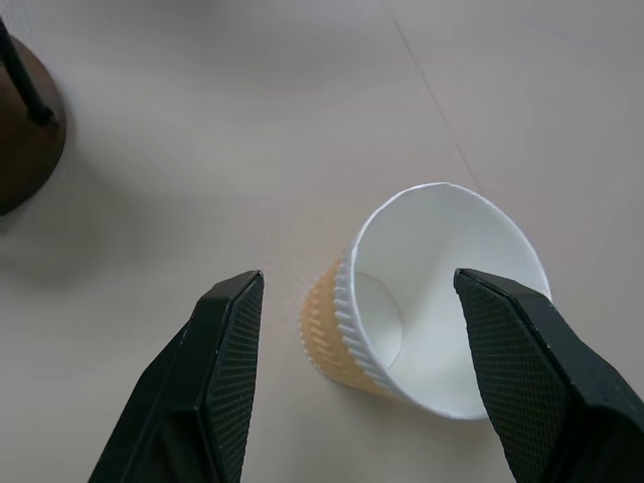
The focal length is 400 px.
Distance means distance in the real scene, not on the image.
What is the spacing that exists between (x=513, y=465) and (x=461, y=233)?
0.319ft

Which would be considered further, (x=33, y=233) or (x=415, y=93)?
(x=415, y=93)

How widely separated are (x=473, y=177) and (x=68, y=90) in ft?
0.81

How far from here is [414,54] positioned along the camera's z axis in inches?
11.54

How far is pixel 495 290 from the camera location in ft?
0.27

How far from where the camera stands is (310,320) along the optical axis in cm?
17.7

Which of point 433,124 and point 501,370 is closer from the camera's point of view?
point 501,370

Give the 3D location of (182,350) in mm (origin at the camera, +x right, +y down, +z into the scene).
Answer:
(-23, 18, 66)

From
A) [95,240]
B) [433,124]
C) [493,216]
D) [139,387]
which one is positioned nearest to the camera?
[139,387]

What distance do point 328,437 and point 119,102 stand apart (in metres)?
0.19

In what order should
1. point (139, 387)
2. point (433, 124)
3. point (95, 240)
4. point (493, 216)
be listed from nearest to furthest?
point (139, 387), point (493, 216), point (95, 240), point (433, 124)

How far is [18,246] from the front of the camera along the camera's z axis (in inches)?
6.59

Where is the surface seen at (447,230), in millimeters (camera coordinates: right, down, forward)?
(52, -4, 159)

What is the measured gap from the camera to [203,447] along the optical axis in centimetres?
6.0

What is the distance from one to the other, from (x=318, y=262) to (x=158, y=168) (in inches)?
3.72

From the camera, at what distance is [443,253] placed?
0.549 feet

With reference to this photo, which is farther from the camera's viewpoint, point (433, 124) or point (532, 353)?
point (433, 124)

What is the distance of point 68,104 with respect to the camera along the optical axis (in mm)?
193

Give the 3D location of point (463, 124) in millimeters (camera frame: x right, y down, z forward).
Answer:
(106, -86, 289)

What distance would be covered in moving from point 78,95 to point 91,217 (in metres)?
0.07

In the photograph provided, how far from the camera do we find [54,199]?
0.18 meters

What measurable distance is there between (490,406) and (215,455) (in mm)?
56

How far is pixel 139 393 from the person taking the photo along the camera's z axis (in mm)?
61
